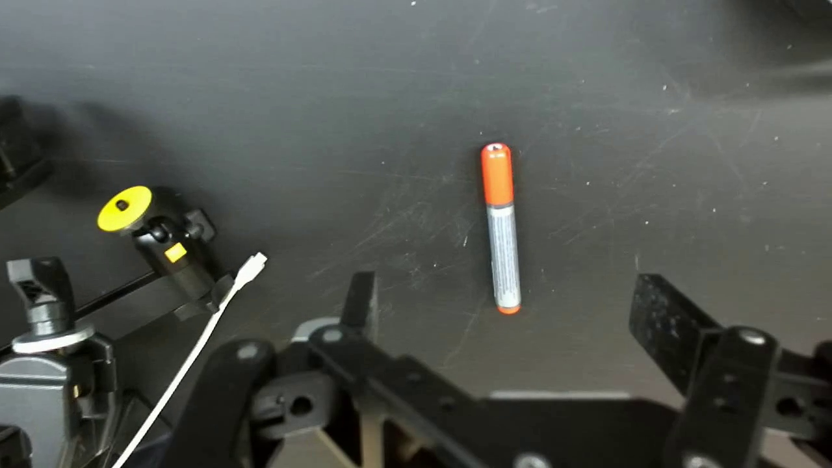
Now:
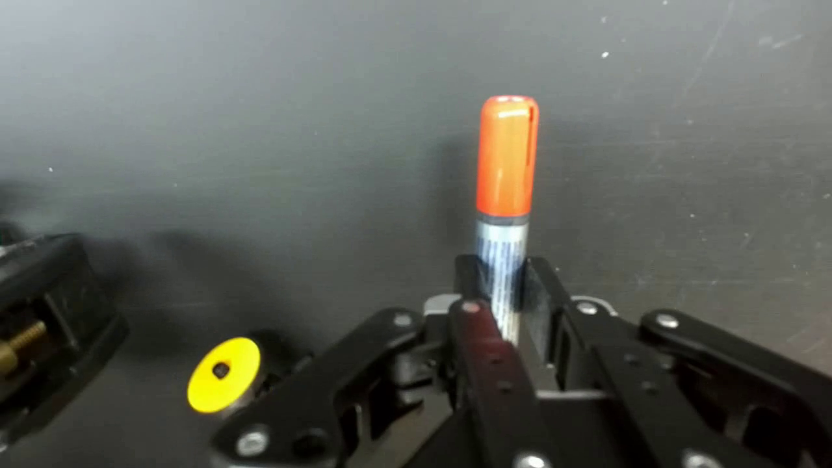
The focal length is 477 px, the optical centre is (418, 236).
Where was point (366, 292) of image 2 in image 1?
[240, 165]
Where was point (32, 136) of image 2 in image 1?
out of view
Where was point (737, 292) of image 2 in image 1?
[515, 194]
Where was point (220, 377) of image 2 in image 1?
[120, 209]
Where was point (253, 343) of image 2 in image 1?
[148, 190]
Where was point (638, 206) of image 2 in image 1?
[441, 122]
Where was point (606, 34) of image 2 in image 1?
out of view
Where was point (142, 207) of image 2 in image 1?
[65, 80]
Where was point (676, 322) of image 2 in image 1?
on the gripper
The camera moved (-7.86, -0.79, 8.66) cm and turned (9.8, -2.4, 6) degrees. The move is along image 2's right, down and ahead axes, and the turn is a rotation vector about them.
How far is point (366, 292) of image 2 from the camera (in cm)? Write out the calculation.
In image 1: (240, 165)
Lens distortion: small
Corrected for the turn = (240, 165) rotated by (-9.8, 2.4, -6) degrees = (262, 265)
Parallax in x = 262 − 366 = -104 px
Pixels from centre = 262 − 418 = -156 px
Depth = (focal length × move right − pixels from centre × move ahead) ÷ parallax = (477 × (-7.86) − (-156) × 8.66) ÷ (-104) = (-3749.22 − (-1350.96)) ÷ (-104) = -2398.26 ÷ (-104) = 23.1 cm
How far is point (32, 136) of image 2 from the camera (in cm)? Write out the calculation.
In image 1: out of view, so can't triangulate
Depth by eye ≈ 20.0 cm
